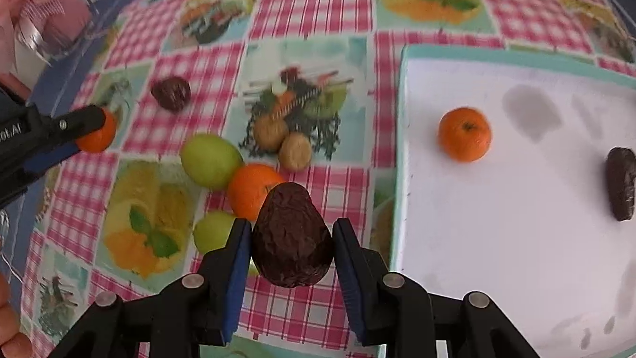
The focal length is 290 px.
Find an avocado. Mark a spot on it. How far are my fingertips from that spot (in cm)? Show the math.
Where the fingertips would meet: pixel (291, 232), depth ≈ 12.9 cm
Avocado: pixel (293, 241), depth ≈ 10.8 cm
Forward = object depth − fingertip depth = 10.8 − 12.9 = -2.1 cm
Right of the fingertips ≈ 0.1 cm
Down from the fingertips ≈ -0.2 cm
Straight-line distance = √(forward² + right² + down²) = √((-2.1)² + 0.1² + (-0.2)²) = 2.1 cm
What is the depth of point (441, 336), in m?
0.061
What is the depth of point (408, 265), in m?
0.160
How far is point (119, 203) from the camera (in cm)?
24.8
